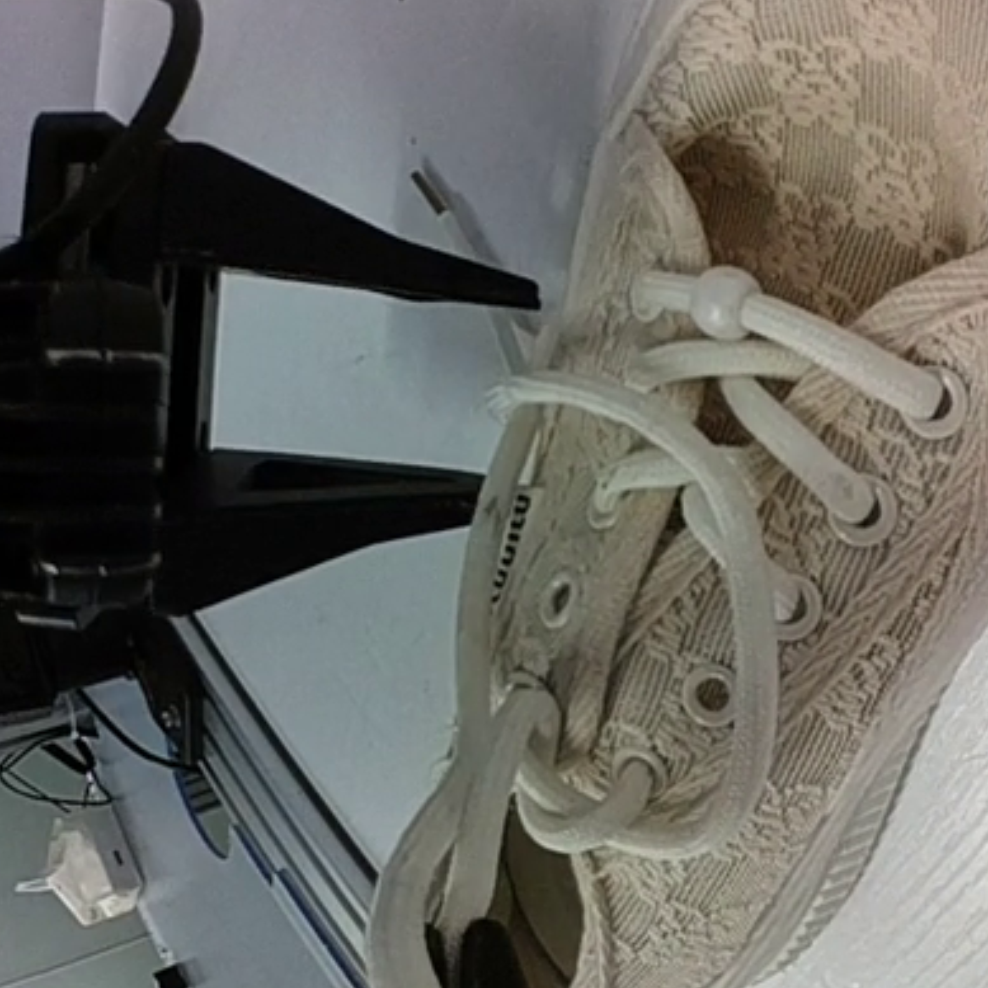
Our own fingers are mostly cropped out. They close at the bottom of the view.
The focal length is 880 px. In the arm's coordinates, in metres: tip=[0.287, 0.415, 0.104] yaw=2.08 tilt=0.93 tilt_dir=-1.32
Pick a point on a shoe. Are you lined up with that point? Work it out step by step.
Shoe: at (892, 252)
Going straight down, the gripper lands at: (649, 850)
Gap right in the image ≈ 0.008 m
Gap up in the image ≈ 0.080 m
Image right, in the arm's axes = (cos(yaw), sin(yaw)) = (cos(2.08), sin(2.08)) = (-0.487, 0.873)
Image up, in the arm's axes = (-sin(yaw), cos(yaw)) = (-0.873, -0.487)
Move = gap right × image right + gap up × image up = 0.008 × (-0.487, 0.873) + 0.080 × (-0.873, -0.487) = (-0.074, -0.032) m
Target = tip + move = (0.287, 0.415) + (-0.074, -0.032) = (0.213, 0.383) m
Distance to move = √((-0.074)² + (-0.032)²) = 0.081 m
Lined up (within 0.02 m)? 0.081 ≥ 0.02, so no
